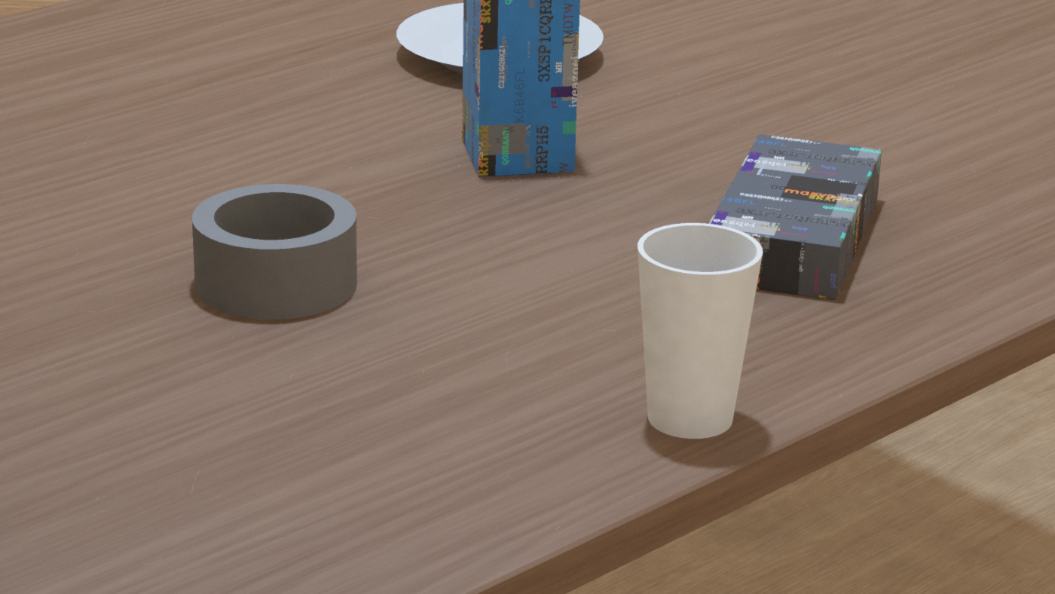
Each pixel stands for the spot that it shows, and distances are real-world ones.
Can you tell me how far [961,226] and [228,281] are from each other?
50.9 centimetres

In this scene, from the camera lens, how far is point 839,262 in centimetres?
149.0

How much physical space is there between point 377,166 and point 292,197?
17.6 centimetres

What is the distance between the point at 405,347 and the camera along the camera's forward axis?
142.6cm

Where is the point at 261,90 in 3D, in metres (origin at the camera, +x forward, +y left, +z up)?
(1.820, 0.206, 0.160)

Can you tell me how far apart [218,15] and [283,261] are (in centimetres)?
59.2

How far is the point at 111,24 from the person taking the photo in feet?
6.410

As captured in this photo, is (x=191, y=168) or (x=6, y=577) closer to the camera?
(x=6, y=577)

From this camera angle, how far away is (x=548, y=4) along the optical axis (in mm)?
1625

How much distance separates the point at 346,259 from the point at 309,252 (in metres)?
0.034

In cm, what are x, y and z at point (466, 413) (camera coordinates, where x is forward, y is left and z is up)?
(135.1, 3.5, -6.7)

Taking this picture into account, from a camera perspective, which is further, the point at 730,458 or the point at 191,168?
the point at 191,168

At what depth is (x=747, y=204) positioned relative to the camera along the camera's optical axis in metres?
1.539

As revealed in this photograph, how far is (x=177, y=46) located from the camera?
6.261ft

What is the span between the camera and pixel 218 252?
144.8 centimetres

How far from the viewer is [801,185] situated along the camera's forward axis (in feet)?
5.151

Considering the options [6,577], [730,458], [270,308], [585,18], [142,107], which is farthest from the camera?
[585,18]
